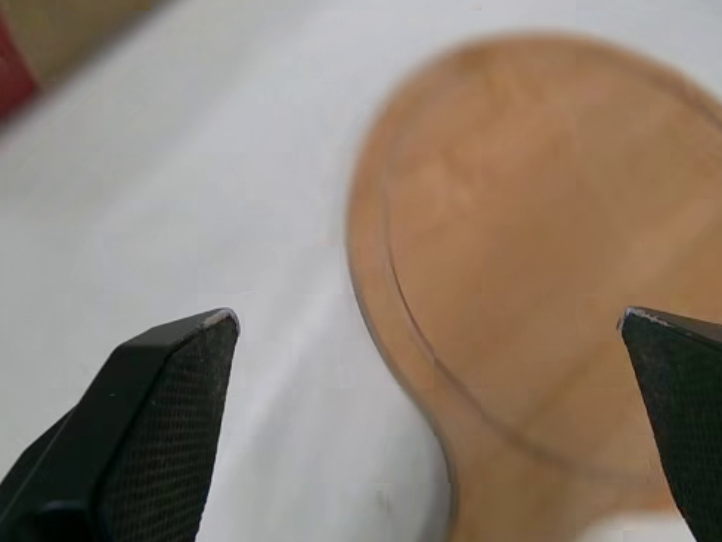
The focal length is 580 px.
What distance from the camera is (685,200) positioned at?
23.0 centimetres

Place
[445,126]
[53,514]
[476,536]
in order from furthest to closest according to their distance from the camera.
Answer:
[445,126], [476,536], [53,514]

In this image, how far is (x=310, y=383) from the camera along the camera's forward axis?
0.185 meters

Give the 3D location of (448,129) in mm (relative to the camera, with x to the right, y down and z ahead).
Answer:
(34, -56, 225)

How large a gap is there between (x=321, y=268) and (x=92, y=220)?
8.0cm

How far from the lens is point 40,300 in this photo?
0.621 feet

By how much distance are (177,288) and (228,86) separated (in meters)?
0.082

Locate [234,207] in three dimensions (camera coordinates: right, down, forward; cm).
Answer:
(-4.5, -2.3, 20.6)

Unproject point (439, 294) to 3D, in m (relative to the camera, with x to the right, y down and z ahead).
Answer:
(0.027, 0.008, 0.196)

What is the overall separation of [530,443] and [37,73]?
213mm

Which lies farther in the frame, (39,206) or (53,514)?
(39,206)

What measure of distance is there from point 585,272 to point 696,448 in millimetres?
138

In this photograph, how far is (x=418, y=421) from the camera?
18.4 centimetres

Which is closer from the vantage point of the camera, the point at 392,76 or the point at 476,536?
the point at 476,536

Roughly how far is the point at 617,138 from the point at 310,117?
0.420 feet

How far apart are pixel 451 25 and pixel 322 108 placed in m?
0.073

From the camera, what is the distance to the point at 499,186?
218 mm

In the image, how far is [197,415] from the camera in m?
0.084

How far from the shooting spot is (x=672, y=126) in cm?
24.4

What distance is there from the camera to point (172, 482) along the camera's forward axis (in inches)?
2.89

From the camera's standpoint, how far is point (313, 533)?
168 millimetres

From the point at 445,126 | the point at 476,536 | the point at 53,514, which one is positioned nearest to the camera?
the point at 53,514

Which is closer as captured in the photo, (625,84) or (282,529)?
(282,529)
